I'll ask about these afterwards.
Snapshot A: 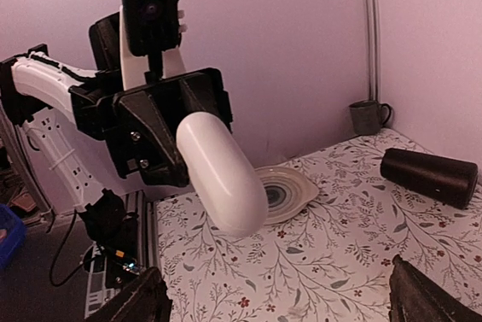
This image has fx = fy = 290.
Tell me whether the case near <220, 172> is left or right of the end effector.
Left, as far as I can tell.
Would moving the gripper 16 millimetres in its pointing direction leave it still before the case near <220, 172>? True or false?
true
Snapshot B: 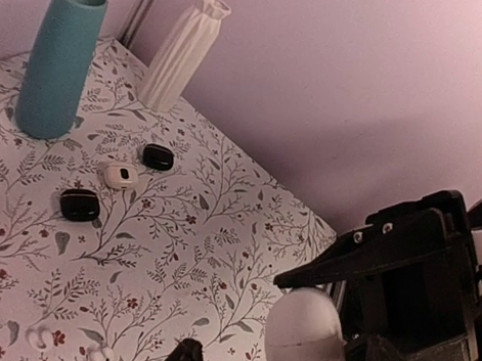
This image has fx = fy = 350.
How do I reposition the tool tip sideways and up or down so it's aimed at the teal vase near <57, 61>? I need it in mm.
Jog 280 millimetres left and 67 millimetres up.
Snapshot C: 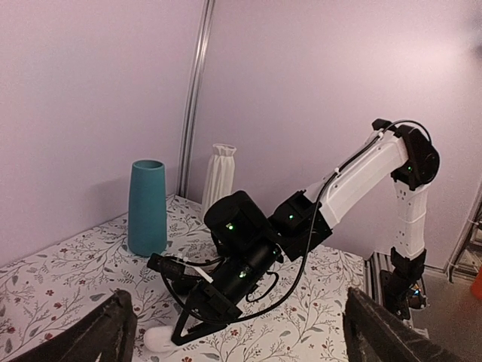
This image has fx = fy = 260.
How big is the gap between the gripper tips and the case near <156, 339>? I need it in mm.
About 297 millimetres.
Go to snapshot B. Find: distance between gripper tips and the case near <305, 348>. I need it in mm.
Looks like 8 millimetres.
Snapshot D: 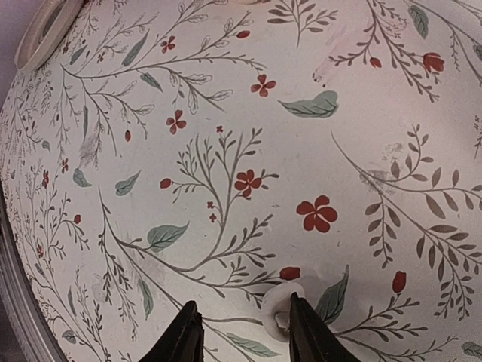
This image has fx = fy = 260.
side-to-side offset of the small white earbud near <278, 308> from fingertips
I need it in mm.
Probably 16 millimetres right.
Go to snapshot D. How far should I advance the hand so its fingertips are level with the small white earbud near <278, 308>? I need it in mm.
Approximately 9 millimetres.
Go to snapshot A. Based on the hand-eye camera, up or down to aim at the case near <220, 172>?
I'd say up.
